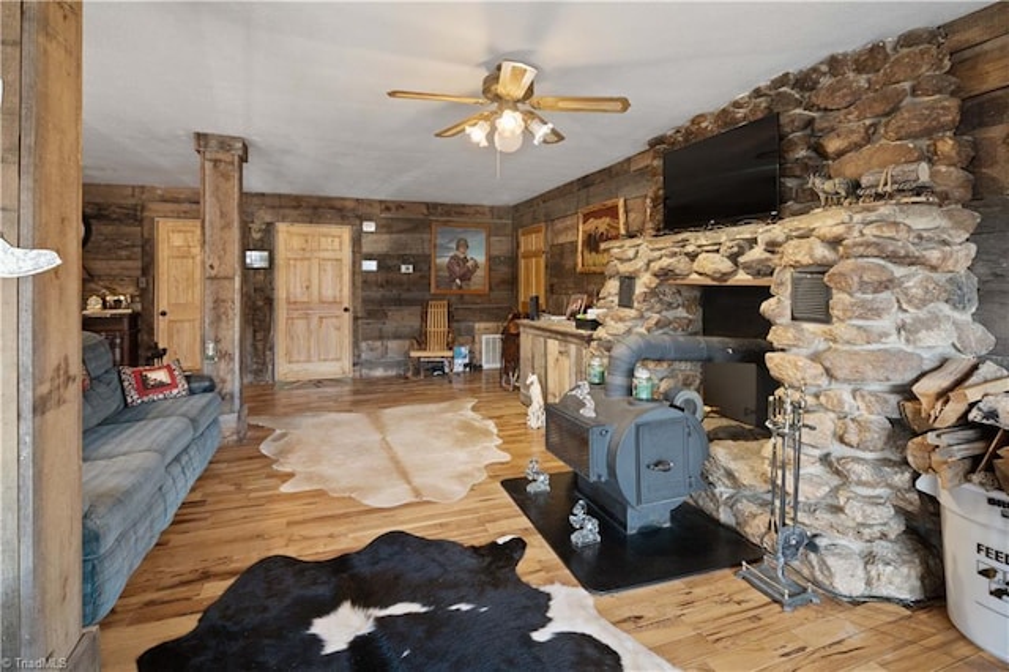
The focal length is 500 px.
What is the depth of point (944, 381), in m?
1.949
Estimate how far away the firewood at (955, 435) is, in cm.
184.9
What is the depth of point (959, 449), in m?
1.818
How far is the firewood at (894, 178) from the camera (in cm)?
223.0
